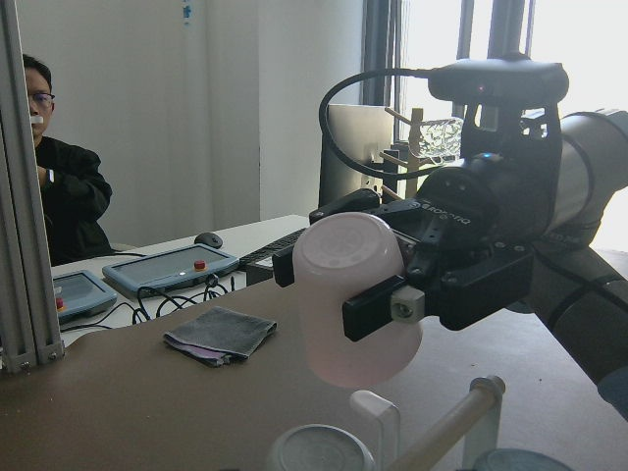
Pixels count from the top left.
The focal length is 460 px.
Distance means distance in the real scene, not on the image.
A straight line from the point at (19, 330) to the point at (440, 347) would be 56.1 cm long.
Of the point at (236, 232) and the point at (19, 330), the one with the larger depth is the point at (236, 232).
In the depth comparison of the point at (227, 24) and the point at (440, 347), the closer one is the point at (440, 347).
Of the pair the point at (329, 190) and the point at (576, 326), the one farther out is the point at (329, 190).
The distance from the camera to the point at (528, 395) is 55.2 cm.
